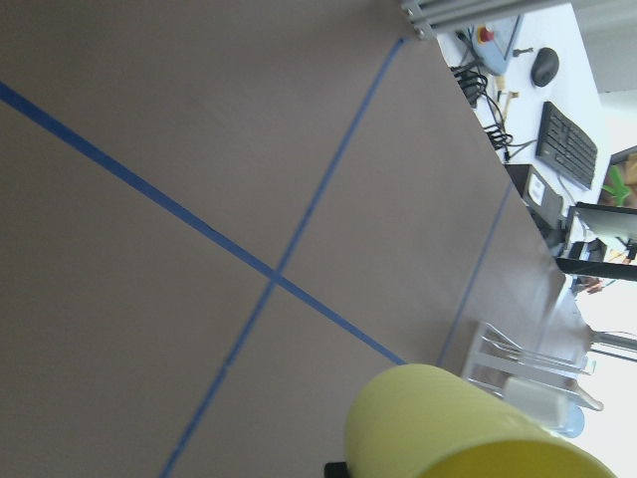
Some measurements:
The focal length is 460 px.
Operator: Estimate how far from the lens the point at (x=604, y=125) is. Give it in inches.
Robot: 54.2
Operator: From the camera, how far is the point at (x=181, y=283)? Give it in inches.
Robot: 15.8
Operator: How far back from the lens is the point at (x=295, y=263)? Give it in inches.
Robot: 19.1
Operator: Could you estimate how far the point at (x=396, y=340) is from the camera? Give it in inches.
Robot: 23.8
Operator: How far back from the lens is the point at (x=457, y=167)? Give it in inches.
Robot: 26.8
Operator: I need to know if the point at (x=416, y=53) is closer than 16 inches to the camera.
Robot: no
